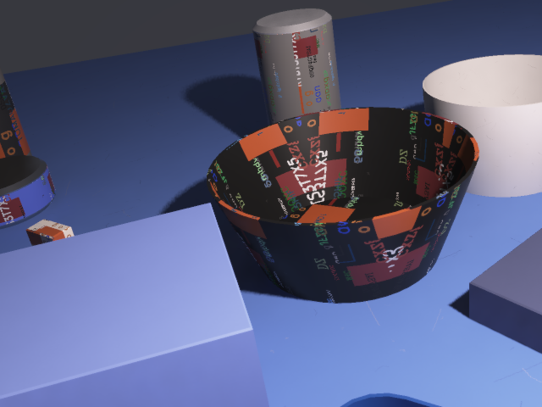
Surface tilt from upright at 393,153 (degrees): 20 deg
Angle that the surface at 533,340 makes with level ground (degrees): 90 deg
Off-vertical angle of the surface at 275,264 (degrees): 20 deg
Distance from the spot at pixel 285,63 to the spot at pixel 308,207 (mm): 122 mm
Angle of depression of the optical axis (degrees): 28 deg
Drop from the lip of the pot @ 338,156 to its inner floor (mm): 62 mm
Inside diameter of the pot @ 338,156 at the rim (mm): 163 mm
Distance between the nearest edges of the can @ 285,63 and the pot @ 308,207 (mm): 54 mm
